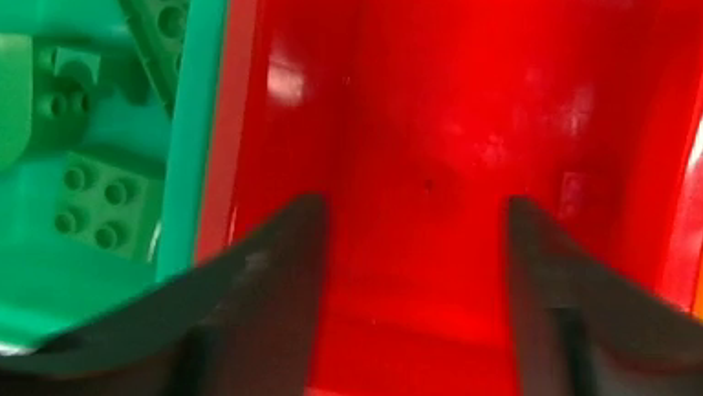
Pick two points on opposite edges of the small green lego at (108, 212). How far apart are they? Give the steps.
True span ≈ 3.4 cm
Endpoints: (101, 247), (121, 150)
Span in the image = √((121 − 101)² + (247 − 150)²) = 99 px
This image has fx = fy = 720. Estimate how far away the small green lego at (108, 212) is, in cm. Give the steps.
Distance from the camera = focal length × true span ÷ span in the image = 720 × 3.4 ÷ 99 = 24.7 cm
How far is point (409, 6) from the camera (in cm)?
23.8
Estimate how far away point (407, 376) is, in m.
0.22
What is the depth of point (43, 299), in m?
0.23
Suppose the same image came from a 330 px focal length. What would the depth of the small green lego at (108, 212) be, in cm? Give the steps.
Distance from the camera = focal length × true span ÷ span in the image = 330 × 3.4 ÷ 99 = 11.3 cm
